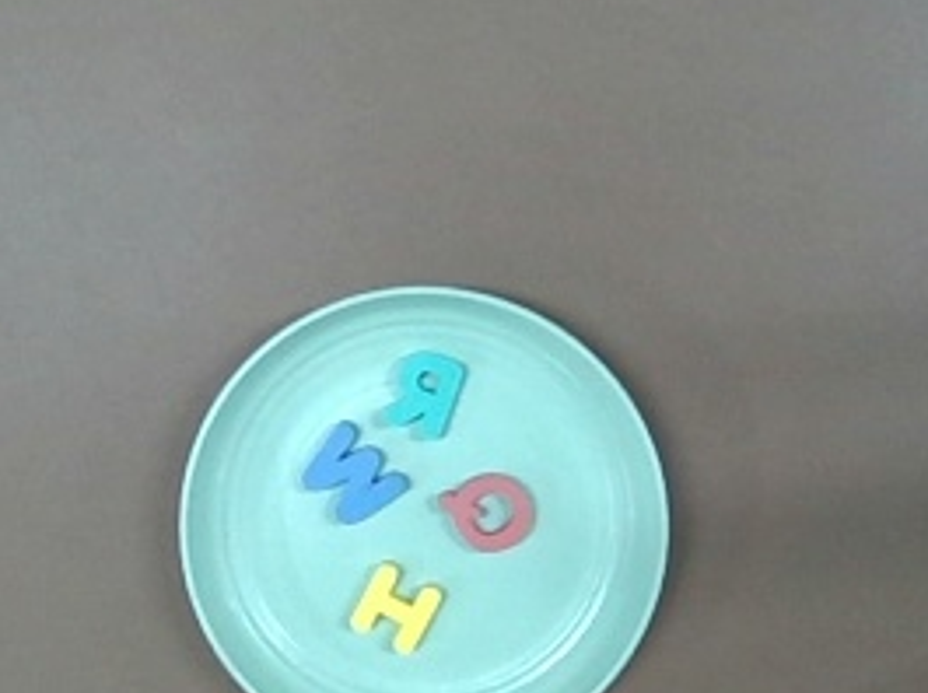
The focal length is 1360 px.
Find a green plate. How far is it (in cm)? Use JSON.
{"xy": [544, 558], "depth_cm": 57.6}
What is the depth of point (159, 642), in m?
0.591
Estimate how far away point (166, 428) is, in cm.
58.0
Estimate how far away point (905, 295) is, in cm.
57.1
